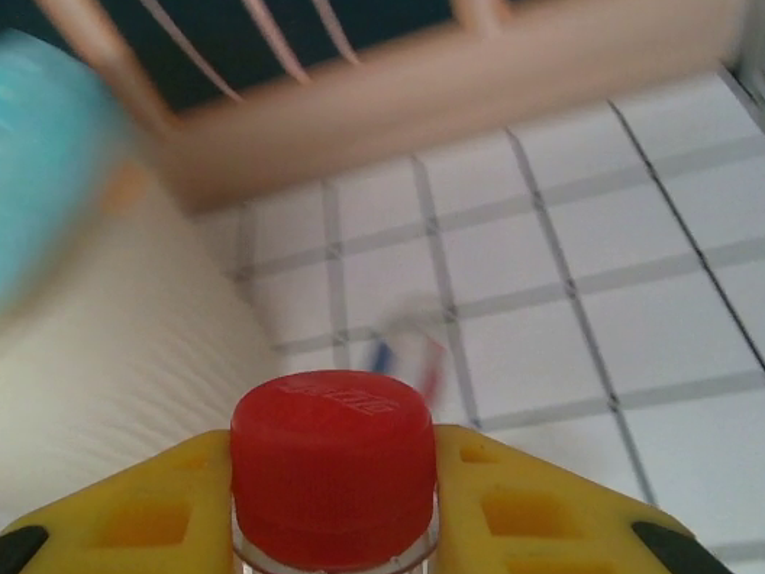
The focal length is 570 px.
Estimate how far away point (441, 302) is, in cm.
50.4
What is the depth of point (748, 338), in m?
0.40
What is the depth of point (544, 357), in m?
0.45
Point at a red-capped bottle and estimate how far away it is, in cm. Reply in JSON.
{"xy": [332, 458], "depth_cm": 7.4}
